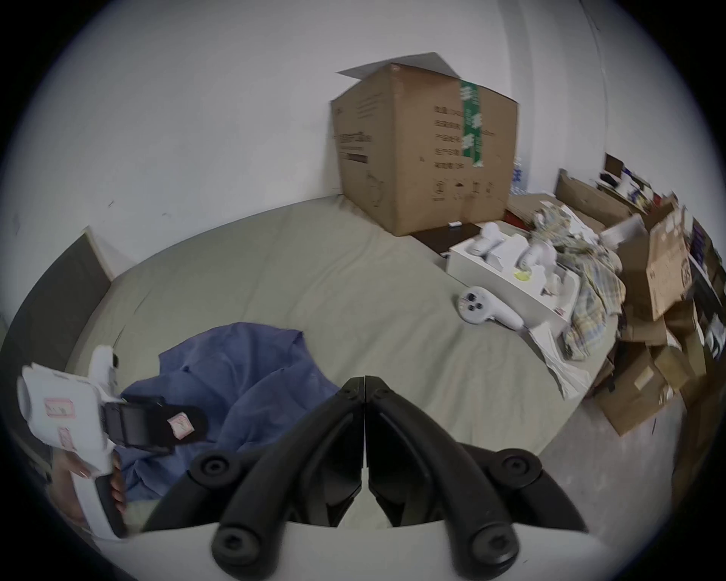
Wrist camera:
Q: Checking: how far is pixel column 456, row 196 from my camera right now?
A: 60.9 centimetres
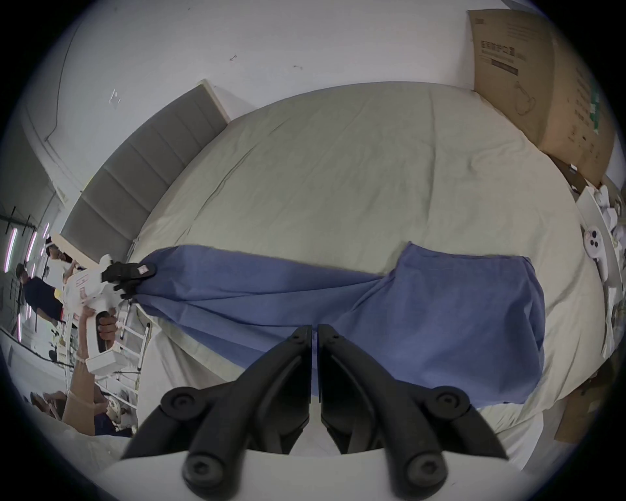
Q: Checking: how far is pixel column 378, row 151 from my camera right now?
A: 31.8 centimetres
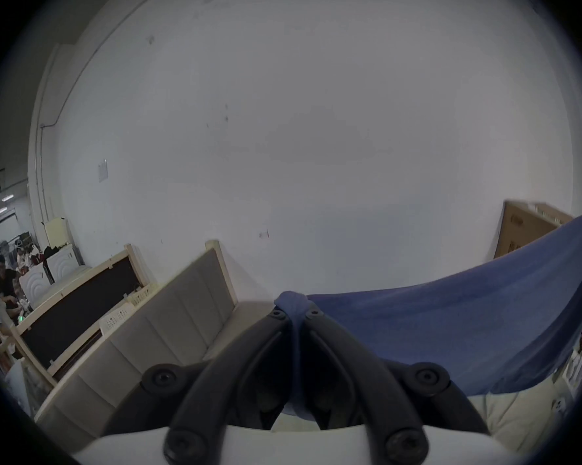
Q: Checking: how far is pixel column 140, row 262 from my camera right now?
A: 116.6 centimetres
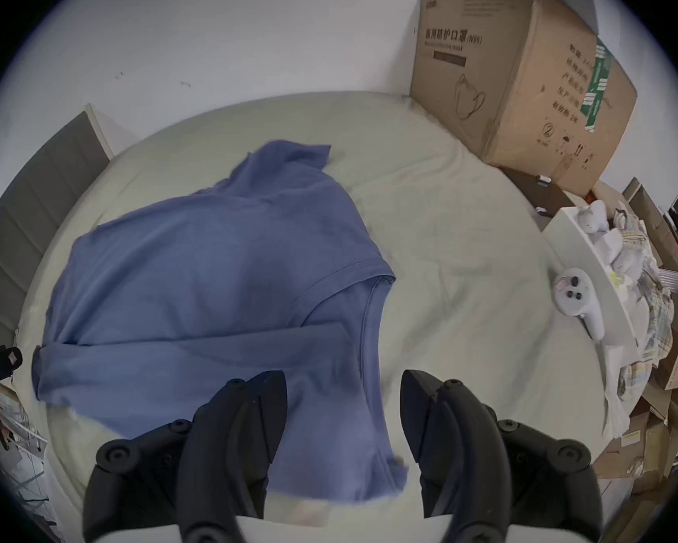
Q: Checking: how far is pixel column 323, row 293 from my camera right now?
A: 20.5 centimetres
